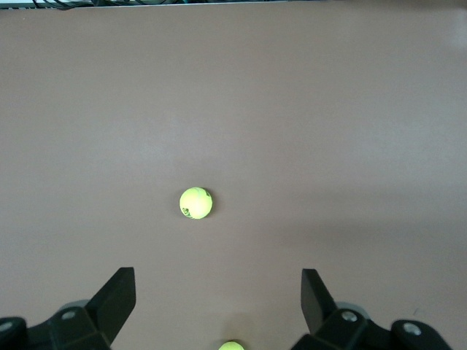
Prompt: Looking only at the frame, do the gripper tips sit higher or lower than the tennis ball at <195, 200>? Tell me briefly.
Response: In the frame, the gripper tips appear lower than the tennis ball at <195, 200>.

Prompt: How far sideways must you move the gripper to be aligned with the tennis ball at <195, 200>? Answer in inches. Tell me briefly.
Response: From here, 2.9 inches to the left.

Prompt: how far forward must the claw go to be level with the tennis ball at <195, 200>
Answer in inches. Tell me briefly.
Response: Close to 16.5 inches.

